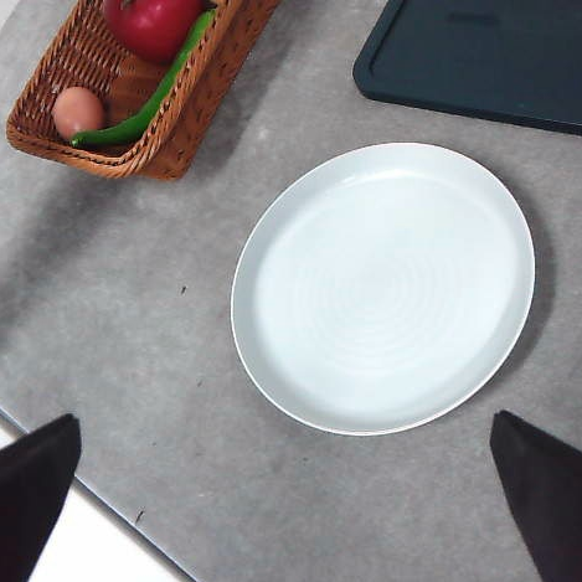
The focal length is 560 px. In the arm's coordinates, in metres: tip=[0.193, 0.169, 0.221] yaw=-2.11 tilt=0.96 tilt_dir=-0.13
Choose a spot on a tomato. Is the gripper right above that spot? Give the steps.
Tomato: pixel (150, 24)
Going straight down, the gripper lands at: (480, 519)
Gap right in the picture ≈ -0.193 m
Gap up in the picture ≈ 0.385 m
Picture right, in the arm's axes = (cos(yaw), sin(yaw)) = (cos(-2.11), sin(-2.11)) = (-0.513, -0.858)
Picture up, in the arm's axes = (-sin(yaw), cos(yaw)) = (0.858, -0.513)
Move = gap right · picture right + gap up · picture up = -0.193 · (-0.513, -0.858) + 0.385 · (0.858, -0.513) = (0.429, -0.032) m
Goal = tip + move = (0.193, 0.169) + (0.429, -0.032) = (0.622, 0.137) m
Distance to move = √(0.429² + (-0.032)²) = 0.430 m
Lined up (within 0.02 m)? 0.430 ≥ 0.02, so no
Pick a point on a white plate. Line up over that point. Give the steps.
White plate: pixel (385, 284)
Going straight down, the gripper lands at: (480, 519)
Gap right in the picture ≈ -0.033 m
Gap up in the picture ≈ 0.134 m
Picture right, in the arm's axes = (cos(yaw), sin(yaw)) = (cos(-2.11), sin(-2.11)) = (-0.513, -0.858)
Picture up, in the arm's axes = (-sin(yaw), cos(yaw)) = (0.858, -0.513)
Move = gap right · picture right + gap up · picture up = -0.033 · (-0.513, -0.858) + 0.134 · (0.858, -0.513) = (0.132, -0.040) m
Goal = tip + move = (0.193, 0.169) + (0.132, -0.040) = (0.325, 0.129) m
Distance to move = √(0.132² + (-0.040)²) = 0.138 m
Lined up before the move (within 0.02 m)? 0.138 ≥ 0.02, so no
